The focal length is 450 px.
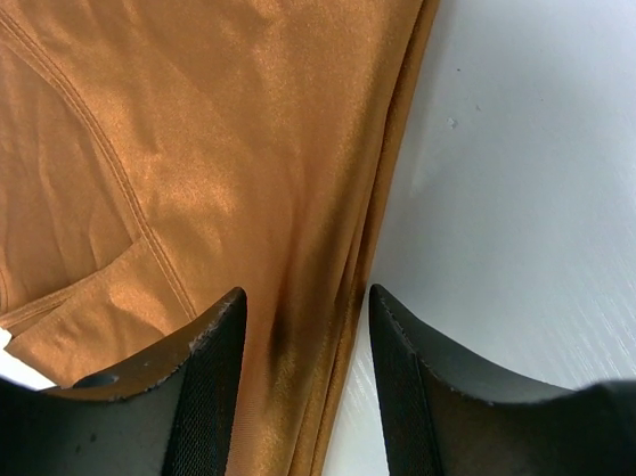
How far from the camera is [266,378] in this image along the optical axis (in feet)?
0.517

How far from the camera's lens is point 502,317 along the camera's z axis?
0.416ft

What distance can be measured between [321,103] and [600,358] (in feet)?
0.339

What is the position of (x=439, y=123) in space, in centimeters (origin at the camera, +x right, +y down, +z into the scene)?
(3.4, -3.2, 12.5)

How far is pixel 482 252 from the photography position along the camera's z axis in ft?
0.414

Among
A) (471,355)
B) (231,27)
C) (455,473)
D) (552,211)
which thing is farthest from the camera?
(231,27)

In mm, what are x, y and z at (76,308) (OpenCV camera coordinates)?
(-130, 38, 237)

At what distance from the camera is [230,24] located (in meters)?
0.152

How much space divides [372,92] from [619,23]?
0.058 metres

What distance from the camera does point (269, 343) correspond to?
158 mm

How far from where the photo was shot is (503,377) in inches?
3.06

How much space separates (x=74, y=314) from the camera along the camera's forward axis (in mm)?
238

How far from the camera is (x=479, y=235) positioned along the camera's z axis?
0.126 meters

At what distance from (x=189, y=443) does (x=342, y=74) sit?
10.2 cm

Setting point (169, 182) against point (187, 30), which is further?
point (169, 182)

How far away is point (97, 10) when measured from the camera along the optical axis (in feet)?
0.617

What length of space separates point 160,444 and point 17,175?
25.0 cm

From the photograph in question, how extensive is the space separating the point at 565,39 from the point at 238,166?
10.5 cm

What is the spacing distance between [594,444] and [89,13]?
0.749 ft

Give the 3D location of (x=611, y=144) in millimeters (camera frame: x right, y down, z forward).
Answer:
(69, -22, 106)

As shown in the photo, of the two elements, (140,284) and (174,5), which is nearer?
(174,5)

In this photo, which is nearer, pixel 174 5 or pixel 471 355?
pixel 471 355

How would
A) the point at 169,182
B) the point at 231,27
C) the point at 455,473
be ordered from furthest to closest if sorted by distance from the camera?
the point at 169,182
the point at 231,27
the point at 455,473
